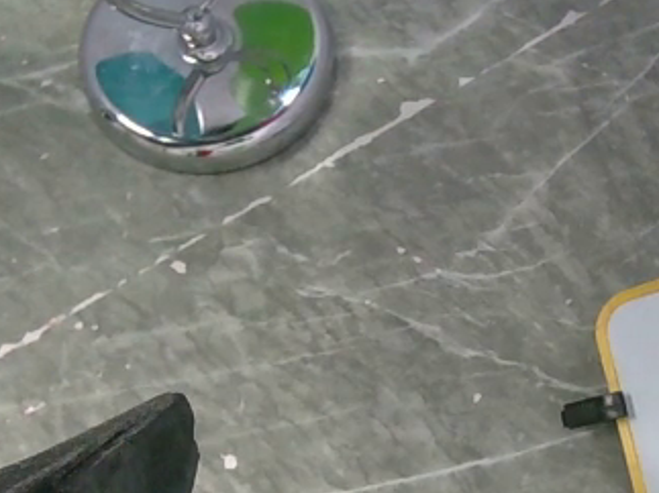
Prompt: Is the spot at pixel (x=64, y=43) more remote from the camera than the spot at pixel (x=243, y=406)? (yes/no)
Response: yes

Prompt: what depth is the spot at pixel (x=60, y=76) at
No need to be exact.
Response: 51 cm

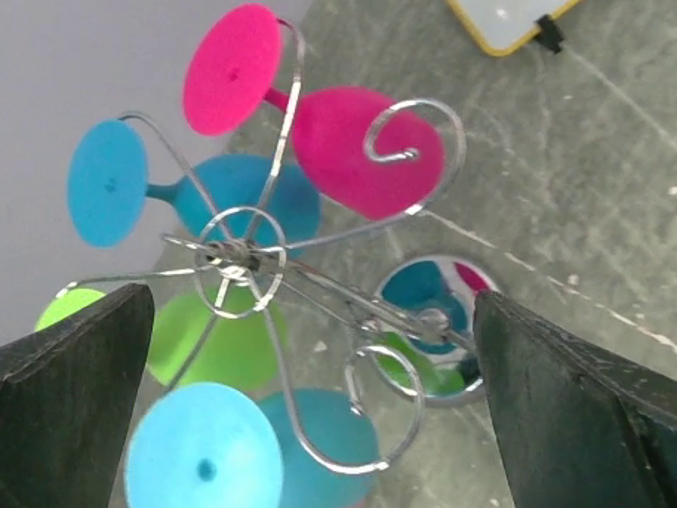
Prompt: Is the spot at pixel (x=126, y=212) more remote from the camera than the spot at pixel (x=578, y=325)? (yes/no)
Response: no

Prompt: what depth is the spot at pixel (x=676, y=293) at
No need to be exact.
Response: 48 cm

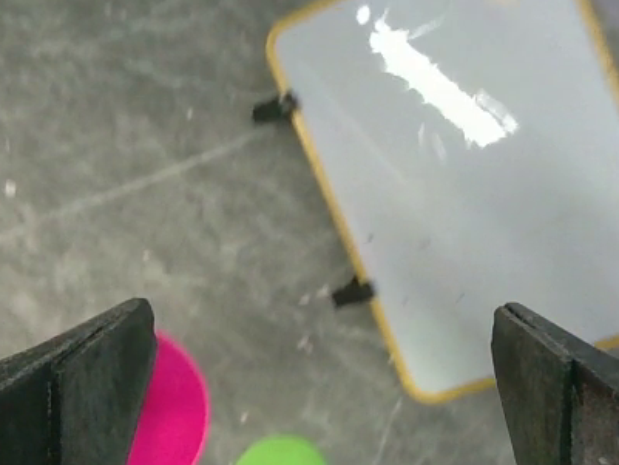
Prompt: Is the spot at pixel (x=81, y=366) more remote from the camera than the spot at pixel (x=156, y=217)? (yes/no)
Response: no

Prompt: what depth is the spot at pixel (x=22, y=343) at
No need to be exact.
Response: 41 cm

